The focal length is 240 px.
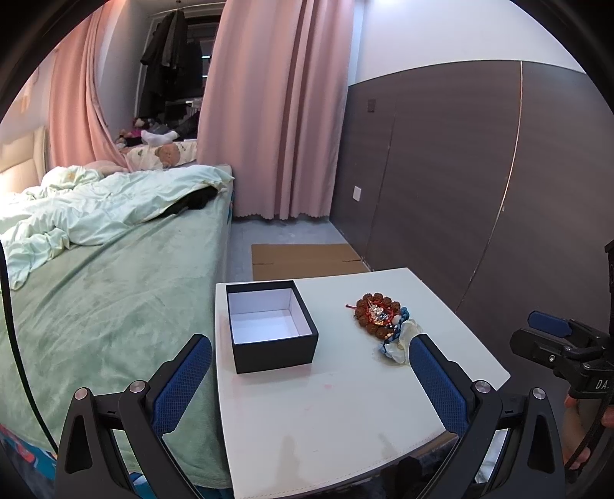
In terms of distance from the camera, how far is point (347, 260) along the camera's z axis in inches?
57.93

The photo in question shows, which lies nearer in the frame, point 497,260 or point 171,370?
point 171,370

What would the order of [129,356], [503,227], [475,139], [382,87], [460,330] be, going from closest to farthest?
[129,356]
[460,330]
[503,227]
[475,139]
[382,87]

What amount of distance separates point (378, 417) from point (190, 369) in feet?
0.81

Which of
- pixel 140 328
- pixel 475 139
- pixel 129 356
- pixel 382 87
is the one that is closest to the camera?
pixel 129 356

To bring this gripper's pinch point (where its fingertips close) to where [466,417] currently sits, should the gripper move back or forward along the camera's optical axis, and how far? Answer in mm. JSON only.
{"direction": "back", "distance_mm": 78}

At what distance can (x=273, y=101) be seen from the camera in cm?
132.3

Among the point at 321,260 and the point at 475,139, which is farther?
the point at 321,260

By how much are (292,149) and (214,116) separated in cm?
62.9

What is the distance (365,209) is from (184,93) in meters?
2.26

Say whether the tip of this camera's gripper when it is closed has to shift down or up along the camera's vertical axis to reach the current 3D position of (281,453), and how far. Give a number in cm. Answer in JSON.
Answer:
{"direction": "down", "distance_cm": 16.1}

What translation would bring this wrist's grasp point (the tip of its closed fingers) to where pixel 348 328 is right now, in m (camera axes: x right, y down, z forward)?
(0.065, 0.065, 0.241)

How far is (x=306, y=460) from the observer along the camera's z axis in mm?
185

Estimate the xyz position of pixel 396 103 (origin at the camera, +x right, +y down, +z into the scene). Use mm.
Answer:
(473, -876, 978)

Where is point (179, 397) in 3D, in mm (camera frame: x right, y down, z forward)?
(-49, 49, 70)

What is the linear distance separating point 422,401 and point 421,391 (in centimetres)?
1.7

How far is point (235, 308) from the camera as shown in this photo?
0.35 meters

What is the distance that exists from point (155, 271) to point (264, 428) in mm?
385

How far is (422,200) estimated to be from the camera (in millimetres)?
927

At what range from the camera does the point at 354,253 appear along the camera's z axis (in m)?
1.56

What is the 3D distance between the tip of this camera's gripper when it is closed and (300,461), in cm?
17.4

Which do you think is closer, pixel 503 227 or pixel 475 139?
pixel 503 227

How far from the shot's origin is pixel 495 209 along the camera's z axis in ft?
1.88

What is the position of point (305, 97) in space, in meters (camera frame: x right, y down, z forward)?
(-0.021, -1.185, 1.345)

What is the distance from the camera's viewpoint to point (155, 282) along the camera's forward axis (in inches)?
15.61

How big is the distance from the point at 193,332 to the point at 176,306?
0.07 m

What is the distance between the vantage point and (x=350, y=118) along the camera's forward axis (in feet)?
4.89
